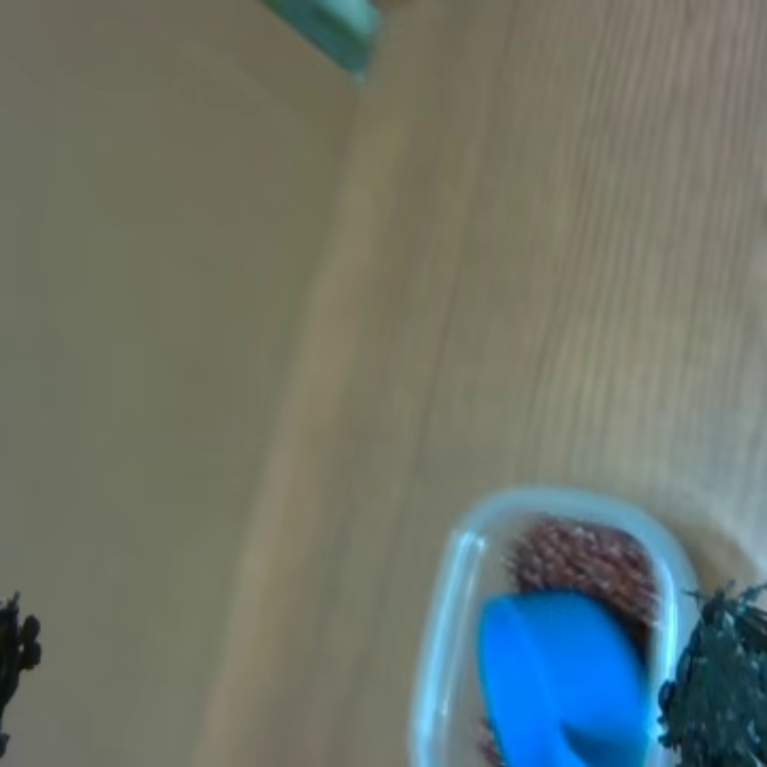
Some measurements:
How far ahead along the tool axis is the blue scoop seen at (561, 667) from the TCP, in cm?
12.8 cm
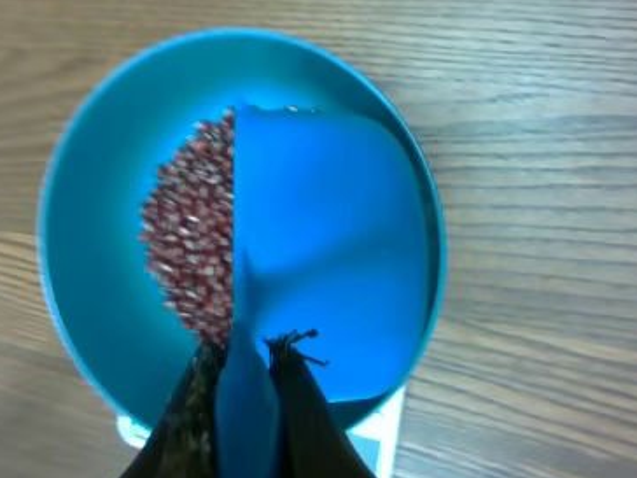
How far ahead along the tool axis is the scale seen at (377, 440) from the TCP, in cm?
12.9 cm
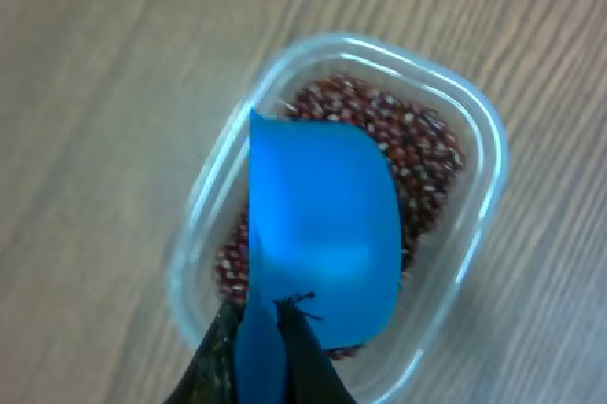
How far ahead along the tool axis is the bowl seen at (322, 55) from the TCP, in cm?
13.3 cm
